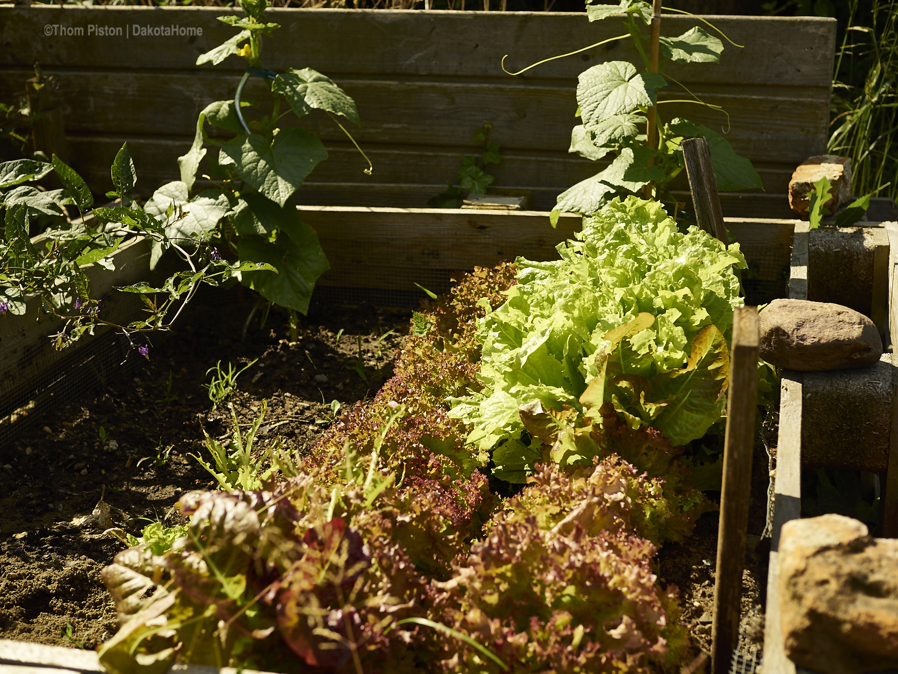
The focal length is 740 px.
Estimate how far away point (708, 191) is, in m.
2.63
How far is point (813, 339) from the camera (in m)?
2.22
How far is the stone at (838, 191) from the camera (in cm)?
322.3
